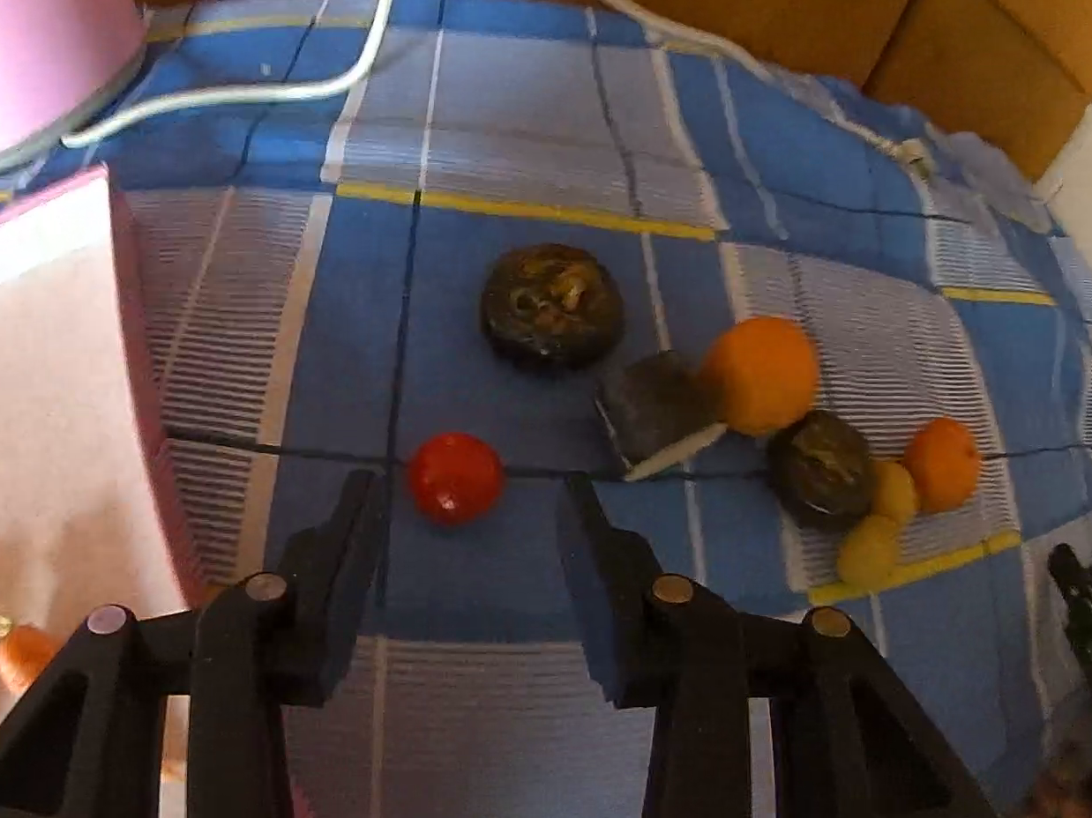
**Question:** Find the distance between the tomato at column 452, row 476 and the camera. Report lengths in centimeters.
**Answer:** About 13.6 cm from the camera.

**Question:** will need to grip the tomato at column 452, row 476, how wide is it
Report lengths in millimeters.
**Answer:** I'd say 25 mm.

